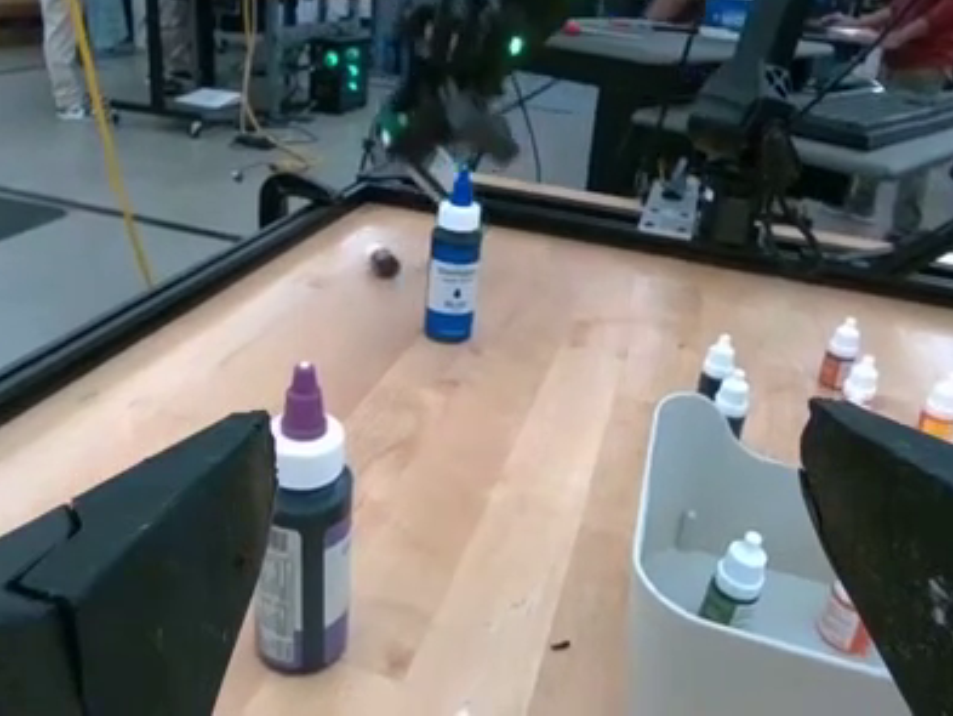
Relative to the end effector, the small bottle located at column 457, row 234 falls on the left.
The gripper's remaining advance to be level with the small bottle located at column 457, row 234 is thirty-eight centimetres.
